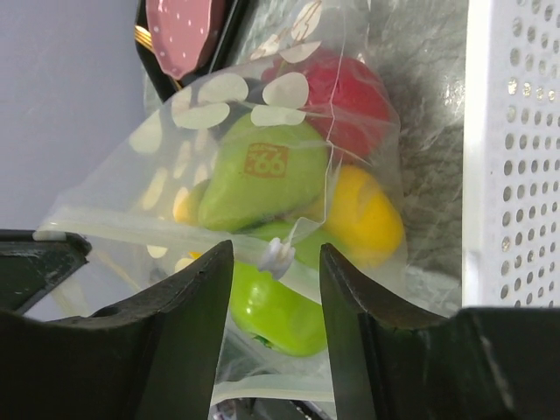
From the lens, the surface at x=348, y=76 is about 21.9 cm away.
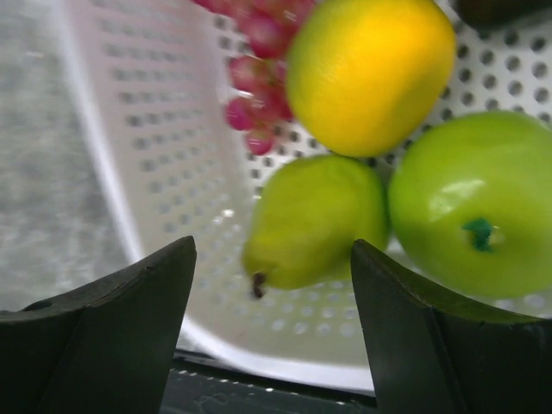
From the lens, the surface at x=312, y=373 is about 15.0 cm away.
